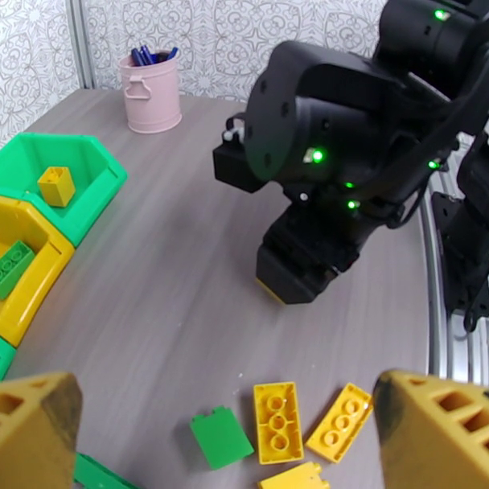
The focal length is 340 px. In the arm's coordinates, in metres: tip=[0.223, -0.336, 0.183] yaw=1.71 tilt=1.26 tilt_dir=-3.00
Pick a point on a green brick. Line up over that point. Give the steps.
Green brick: pixel (220, 437)
Going straight down, the gripper lands at: (227, 452)
Error right in the image: about -0.004 m
Error up in the image: about 0.012 m
Image right, in the arm's axes = (cos(yaw), sin(yaw)) = (cos(1.71), sin(1.71)) = (-0.139, 0.990)
Image up, in the arm's axes = (-sin(yaw), cos(yaw)) = (-0.990, -0.139)
Move = error right * image right + error up * image up = -0.004 * (-0.139, 0.990) + 0.012 * (-0.990, -0.139) = (-0.011, -0.006) m
Goal = tip + move = (0.223, -0.336) + (-0.011, -0.006) = (0.212, -0.342) m
Length of the move = sqrt((-0.011)^2 + (-0.006)^2) = 0.013 m
Lined up to begin with (within 0.02 m)? 0.013 < 0.02, so yes
